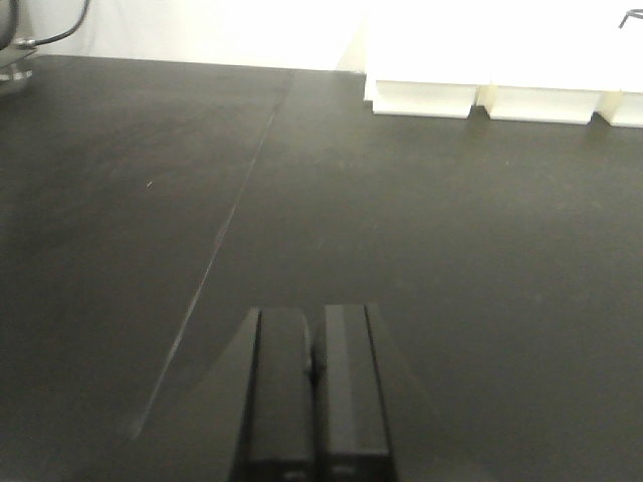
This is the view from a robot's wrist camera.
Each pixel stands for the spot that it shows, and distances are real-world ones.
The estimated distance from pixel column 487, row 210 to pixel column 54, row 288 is 366 millimeters.
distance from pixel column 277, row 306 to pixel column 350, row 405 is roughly 267 millimeters
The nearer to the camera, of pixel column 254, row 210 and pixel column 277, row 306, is pixel column 277, row 306.
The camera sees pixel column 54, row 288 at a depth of 353 millimeters.
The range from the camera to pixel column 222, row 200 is 466 millimeters.
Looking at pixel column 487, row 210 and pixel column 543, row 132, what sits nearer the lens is pixel column 487, row 210.
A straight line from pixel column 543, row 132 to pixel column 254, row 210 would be 399 millimeters long.
